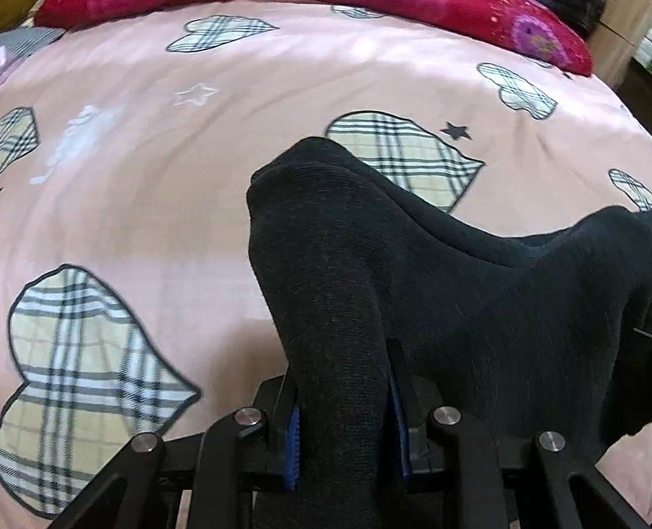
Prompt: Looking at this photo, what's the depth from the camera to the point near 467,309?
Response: 0.122m.

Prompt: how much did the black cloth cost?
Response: i can't tell its price from the photo.

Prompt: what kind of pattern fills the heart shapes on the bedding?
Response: they're filled with a plaid check pattern.

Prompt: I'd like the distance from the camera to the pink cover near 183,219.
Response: 0.282m.

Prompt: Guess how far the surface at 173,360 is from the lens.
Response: 0.215m.

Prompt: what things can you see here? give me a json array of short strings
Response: ["black cloth", "pink bed sheet", "red fabric with a purple design", "black gripper jaws"]

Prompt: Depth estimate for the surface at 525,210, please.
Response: 0.339m.

